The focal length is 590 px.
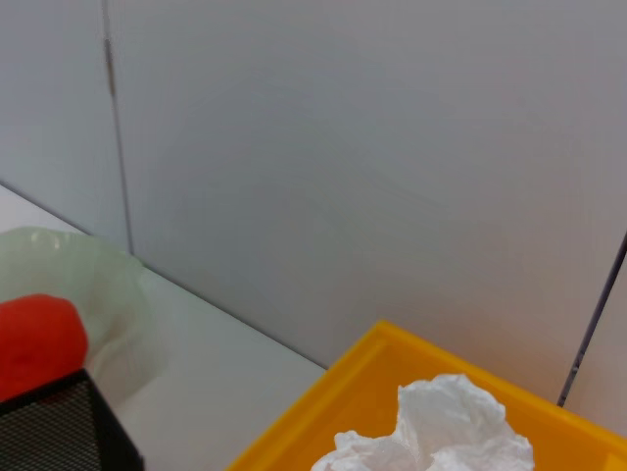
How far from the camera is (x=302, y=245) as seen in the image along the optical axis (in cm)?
43.5

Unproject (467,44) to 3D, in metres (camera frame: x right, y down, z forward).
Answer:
(0.077, -0.100, 0.311)

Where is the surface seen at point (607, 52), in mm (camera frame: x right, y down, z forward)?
(133, -85, 276)

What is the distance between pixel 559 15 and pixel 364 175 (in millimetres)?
144

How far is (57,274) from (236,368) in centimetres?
17.6

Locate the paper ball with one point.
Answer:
[441, 432]

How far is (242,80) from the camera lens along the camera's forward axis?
407mm

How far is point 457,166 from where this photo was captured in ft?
1.115

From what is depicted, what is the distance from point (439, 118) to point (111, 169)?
0.329 meters

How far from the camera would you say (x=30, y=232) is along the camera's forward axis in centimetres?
51.6

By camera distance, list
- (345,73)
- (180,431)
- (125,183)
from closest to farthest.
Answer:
(345,73) → (180,431) → (125,183)

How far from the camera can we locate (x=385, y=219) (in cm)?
38.3

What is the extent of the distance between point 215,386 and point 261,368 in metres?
0.039

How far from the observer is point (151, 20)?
1.429 feet

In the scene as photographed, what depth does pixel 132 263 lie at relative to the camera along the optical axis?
1.590ft

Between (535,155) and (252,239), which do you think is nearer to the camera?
(535,155)

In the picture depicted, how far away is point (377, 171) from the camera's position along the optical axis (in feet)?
1.221

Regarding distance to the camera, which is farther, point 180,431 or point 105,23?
point 105,23
